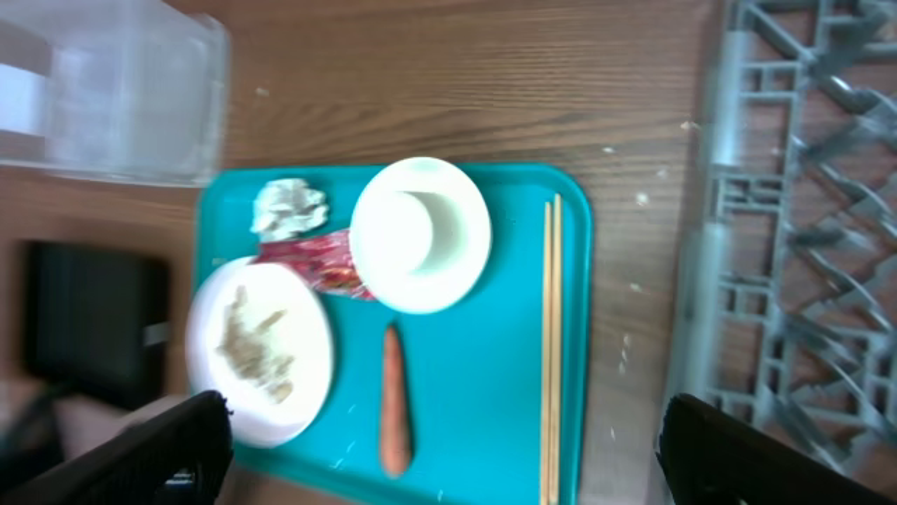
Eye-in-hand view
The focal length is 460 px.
the carrot at pixel (394, 408) side relative to gripper (left/right): left
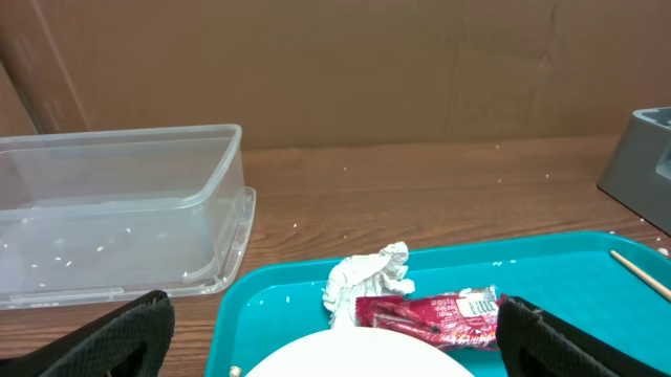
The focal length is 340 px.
the red wrapper at pixel (448, 319) side relative to gripper (left/right): right
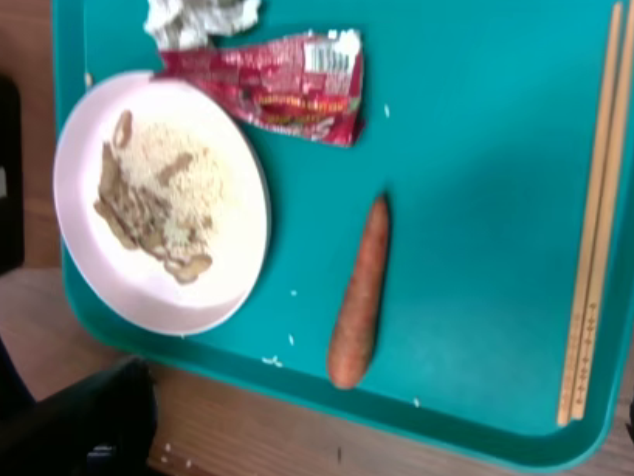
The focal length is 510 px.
the carrot at pixel (354, 337) side relative to gripper (left/right): left
